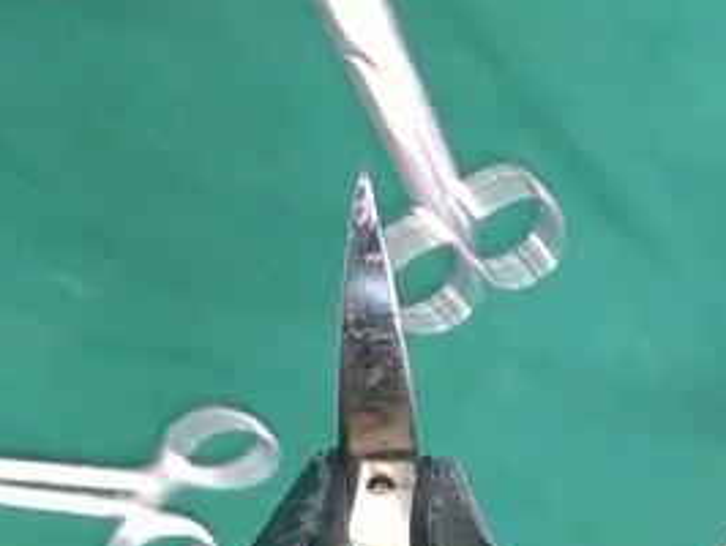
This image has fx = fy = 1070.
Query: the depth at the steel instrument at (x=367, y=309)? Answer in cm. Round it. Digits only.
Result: 14
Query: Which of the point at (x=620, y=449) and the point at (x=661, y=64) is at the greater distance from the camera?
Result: point at (x=620, y=449)
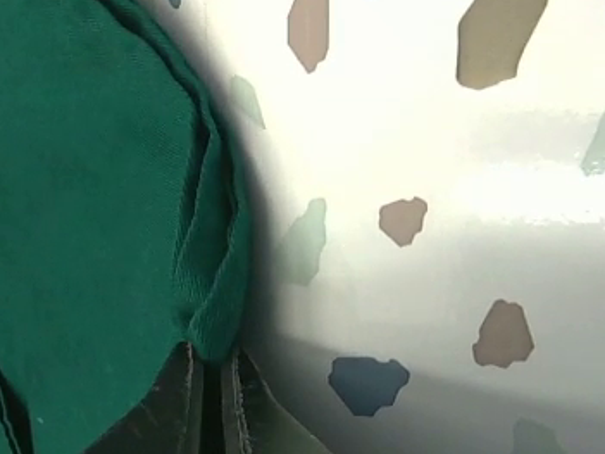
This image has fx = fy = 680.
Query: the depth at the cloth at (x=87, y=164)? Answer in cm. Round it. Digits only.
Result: 19
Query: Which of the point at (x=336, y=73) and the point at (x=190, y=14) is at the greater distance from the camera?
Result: point at (x=190, y=14)
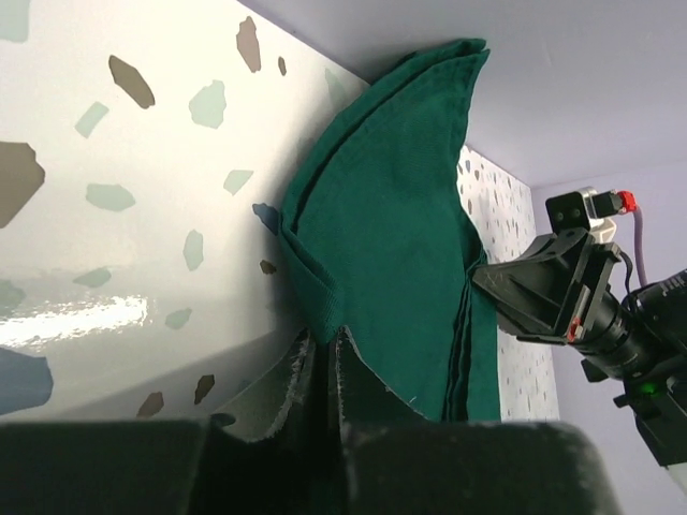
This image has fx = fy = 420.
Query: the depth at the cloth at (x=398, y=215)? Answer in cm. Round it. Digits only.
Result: 22
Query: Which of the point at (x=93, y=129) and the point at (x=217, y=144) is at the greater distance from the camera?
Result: point at (x=217, y=144)
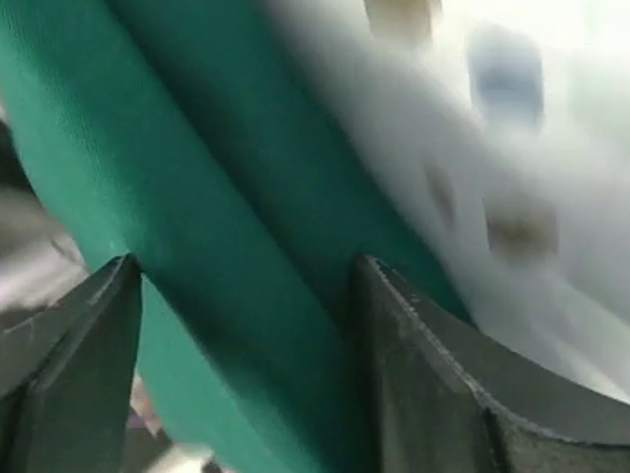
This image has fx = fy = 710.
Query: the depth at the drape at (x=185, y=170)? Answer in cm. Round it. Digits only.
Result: 14
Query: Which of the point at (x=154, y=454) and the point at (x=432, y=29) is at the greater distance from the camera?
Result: point at (x=154, y=454)
